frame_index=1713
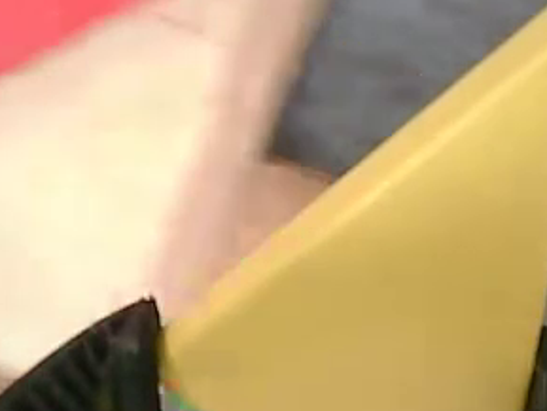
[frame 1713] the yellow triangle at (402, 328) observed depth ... 11.5cm
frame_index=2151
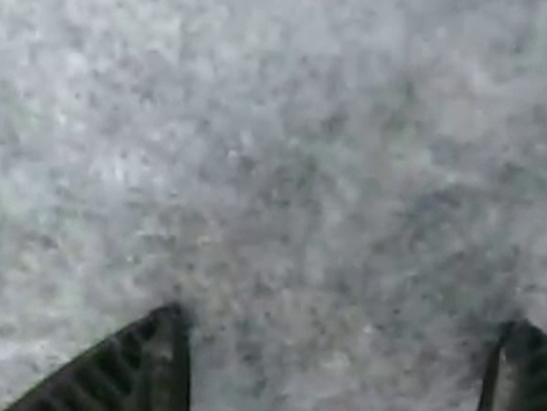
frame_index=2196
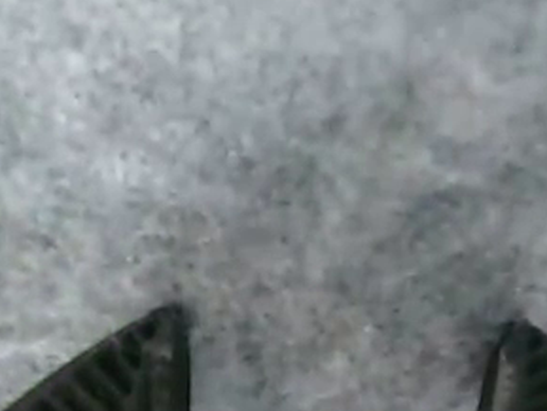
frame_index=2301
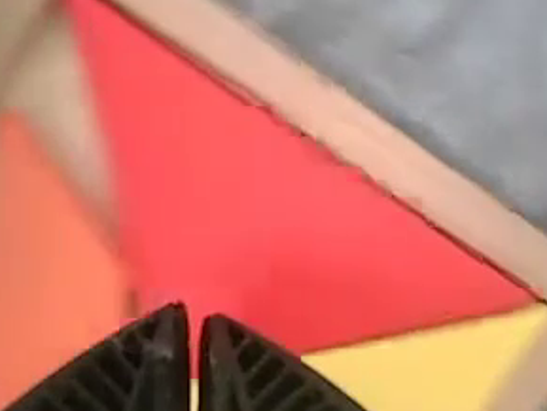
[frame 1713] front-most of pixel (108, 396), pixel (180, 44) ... pixel (108, 396)
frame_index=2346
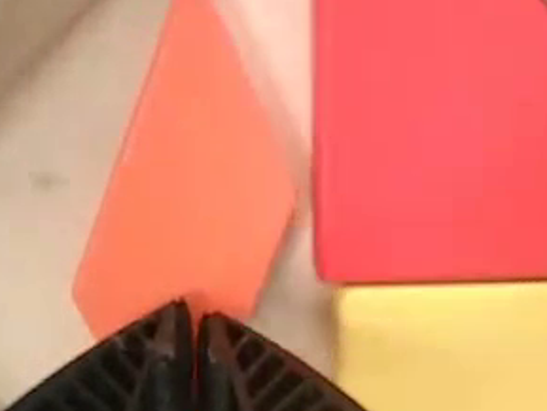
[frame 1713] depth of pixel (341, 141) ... 15.9cm
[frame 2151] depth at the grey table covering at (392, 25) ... 10.8cm
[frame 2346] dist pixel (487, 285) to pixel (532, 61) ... 3.2cm
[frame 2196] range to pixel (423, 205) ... 11.5cm
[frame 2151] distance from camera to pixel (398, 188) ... 11.4cm
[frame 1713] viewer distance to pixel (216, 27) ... 14.6cm
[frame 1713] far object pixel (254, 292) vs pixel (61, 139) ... pixel (61, 139)
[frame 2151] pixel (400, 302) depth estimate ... 11.8cm
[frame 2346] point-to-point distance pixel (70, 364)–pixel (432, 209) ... 5.3cm
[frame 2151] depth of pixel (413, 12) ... 10.8cm
